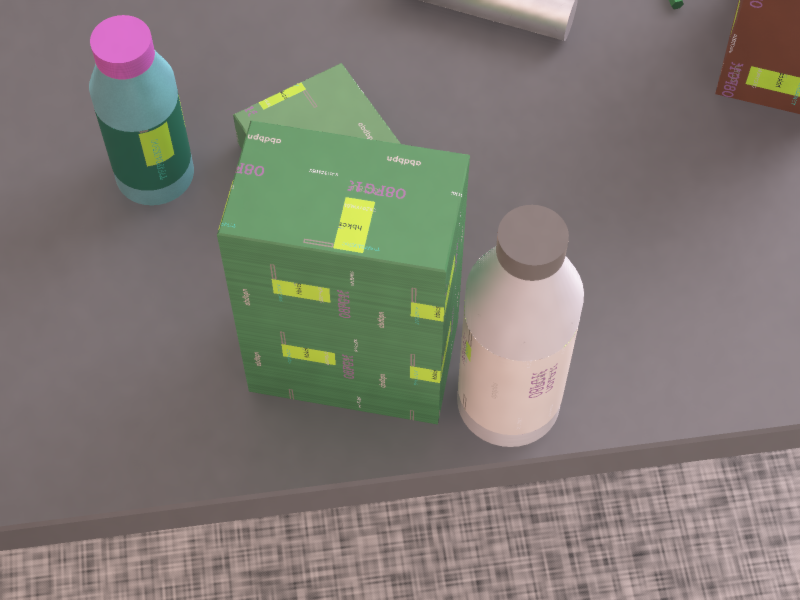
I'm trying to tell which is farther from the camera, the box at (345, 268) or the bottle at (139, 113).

Farther: the bottle

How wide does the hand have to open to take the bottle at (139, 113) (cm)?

Somewhere near 4.3 centimeters.

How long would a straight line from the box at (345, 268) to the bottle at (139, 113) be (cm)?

About 17.8 centimeters, straight-line.

